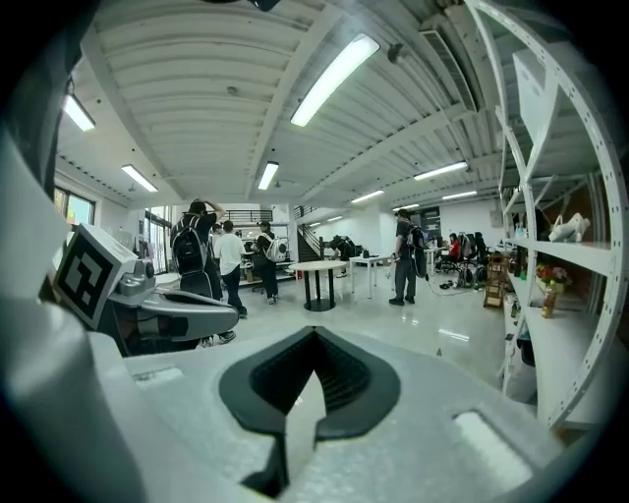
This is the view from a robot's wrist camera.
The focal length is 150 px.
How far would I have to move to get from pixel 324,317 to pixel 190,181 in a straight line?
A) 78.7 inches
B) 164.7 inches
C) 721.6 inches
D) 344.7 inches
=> B
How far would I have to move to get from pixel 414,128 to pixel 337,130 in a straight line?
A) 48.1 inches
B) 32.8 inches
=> A
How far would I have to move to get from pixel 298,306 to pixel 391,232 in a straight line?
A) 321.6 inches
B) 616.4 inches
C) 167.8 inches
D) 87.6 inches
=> C
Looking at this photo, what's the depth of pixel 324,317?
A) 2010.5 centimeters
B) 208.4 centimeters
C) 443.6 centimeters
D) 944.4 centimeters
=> B
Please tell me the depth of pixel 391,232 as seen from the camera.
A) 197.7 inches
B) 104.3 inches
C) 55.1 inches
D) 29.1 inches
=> A
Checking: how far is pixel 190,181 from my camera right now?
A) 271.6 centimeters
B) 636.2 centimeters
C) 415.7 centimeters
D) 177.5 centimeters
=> A
